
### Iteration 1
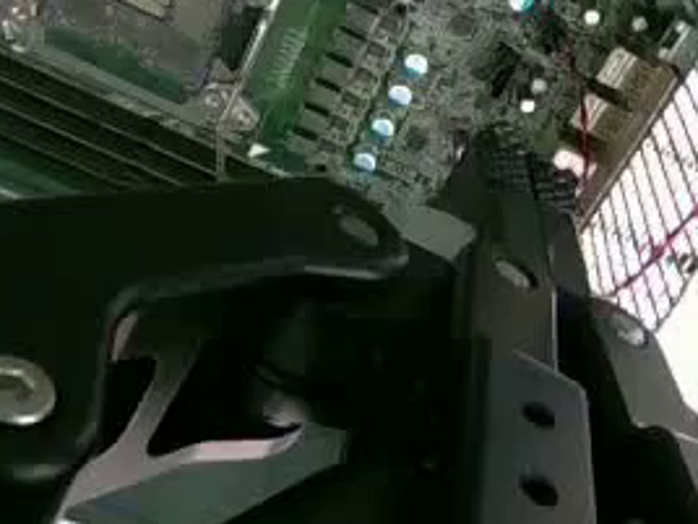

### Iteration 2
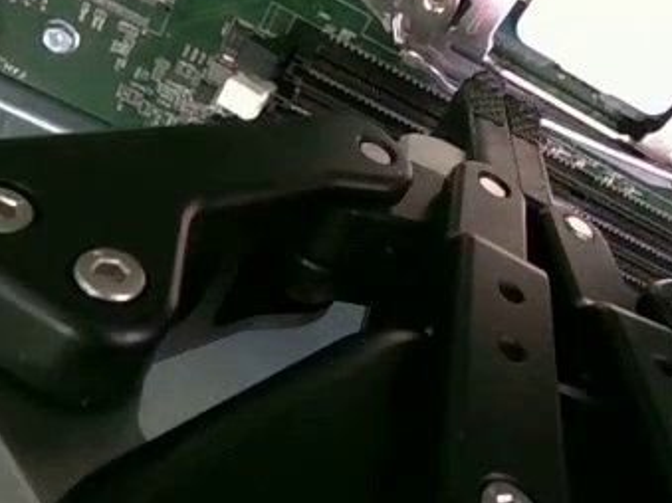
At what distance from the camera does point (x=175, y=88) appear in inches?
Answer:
~7.0 inches.
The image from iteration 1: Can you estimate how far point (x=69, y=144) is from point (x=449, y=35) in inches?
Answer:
~5.6 inches.
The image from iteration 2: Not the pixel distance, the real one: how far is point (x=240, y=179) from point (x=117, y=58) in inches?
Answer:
~3.7 inches.
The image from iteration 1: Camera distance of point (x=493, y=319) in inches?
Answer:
~4.3 inches.
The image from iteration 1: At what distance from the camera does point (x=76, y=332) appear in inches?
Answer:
~3.2 inches.
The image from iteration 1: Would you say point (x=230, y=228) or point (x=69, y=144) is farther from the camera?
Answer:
Point (x=69, y=144).
